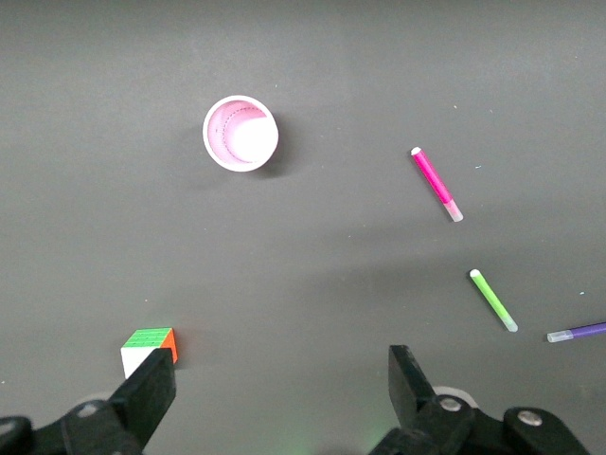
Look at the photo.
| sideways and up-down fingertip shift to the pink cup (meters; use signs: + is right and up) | -0.09, +0.18 |
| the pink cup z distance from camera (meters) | 0.53 |
